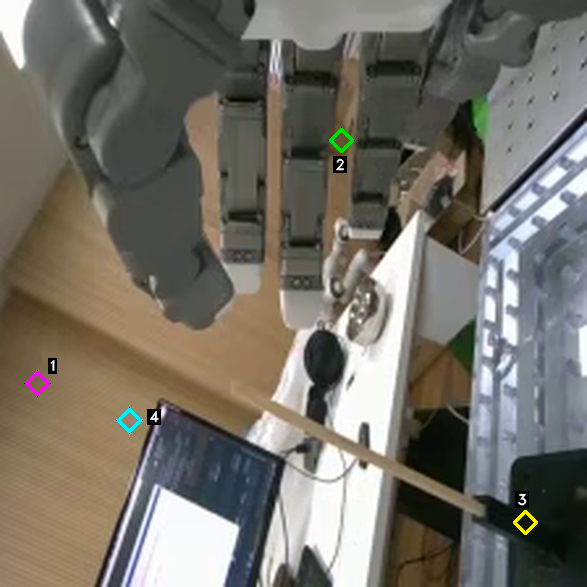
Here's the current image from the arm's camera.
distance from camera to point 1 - 2.4 meters
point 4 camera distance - 2.5 meters
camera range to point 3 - 0.2 meters
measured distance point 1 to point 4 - 0.6 meters
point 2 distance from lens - 3.4 meters
